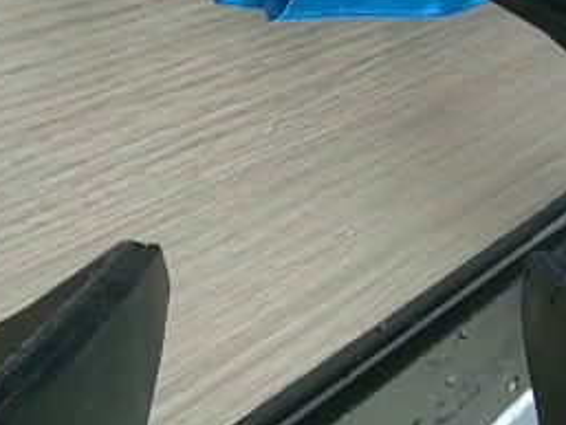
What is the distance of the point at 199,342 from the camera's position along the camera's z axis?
11.09 inches

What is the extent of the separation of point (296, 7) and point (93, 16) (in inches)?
2.24

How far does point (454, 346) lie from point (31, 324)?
0.353 meters

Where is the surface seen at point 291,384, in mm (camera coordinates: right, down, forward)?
(4, 67, 347)

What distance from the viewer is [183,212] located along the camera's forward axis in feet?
0.819

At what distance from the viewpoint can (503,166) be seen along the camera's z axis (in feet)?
1.284

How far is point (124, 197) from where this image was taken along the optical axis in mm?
231

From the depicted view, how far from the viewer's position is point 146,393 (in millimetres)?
142

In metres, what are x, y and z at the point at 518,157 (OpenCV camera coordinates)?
(0.111, -0.026, 0.399)

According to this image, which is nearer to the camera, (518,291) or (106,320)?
(106,320)

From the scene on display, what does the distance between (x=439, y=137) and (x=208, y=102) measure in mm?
130

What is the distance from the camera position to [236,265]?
0.279m

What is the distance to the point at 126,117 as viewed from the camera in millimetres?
219

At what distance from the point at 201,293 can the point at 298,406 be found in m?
0.114

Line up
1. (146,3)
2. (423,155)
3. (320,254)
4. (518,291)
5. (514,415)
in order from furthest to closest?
1. (514,415)
2. (518,291)
3. (423,155)
4. (320,254)
5. (146,3)

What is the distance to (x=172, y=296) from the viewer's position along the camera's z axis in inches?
10.35

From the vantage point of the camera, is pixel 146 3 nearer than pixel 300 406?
Yes

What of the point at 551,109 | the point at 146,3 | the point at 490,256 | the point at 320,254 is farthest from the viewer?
the point at 490,256

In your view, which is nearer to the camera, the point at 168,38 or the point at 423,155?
the point at 168,38

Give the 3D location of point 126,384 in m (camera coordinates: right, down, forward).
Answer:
(-0.022, 0.025, 0.130)

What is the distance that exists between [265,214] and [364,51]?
0.062 meters

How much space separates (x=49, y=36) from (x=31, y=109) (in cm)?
1.7

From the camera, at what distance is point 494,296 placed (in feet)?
1.472
